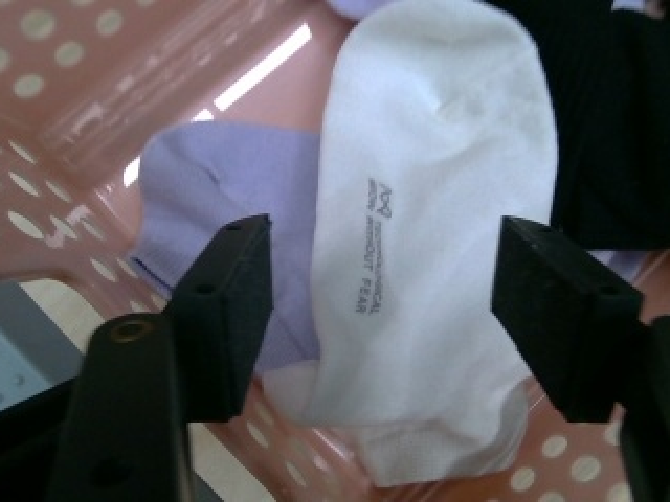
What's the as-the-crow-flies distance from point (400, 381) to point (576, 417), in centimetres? 6.4 centimetres
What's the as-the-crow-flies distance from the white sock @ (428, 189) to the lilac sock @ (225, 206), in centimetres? 6.8 centimetres
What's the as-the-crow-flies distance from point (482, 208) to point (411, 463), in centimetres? 8.6 centimetres
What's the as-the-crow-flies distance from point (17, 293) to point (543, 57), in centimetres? 15.4 centimetres
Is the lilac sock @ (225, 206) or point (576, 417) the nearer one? Point (576, 417)
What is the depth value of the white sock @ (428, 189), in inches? 5.8 inches
